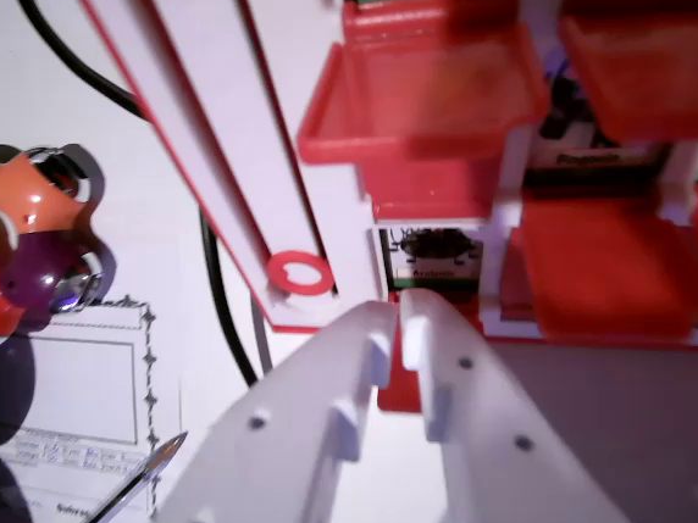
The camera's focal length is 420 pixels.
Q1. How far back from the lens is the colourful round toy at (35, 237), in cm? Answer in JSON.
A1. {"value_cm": 15.2}

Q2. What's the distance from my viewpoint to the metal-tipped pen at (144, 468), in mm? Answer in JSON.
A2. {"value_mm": 170}

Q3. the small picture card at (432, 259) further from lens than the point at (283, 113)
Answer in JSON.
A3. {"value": true}

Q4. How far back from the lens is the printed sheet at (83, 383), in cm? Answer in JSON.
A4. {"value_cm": 17.5}

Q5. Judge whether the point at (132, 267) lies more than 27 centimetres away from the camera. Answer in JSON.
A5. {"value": false}

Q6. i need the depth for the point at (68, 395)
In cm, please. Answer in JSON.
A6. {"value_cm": 17.7}

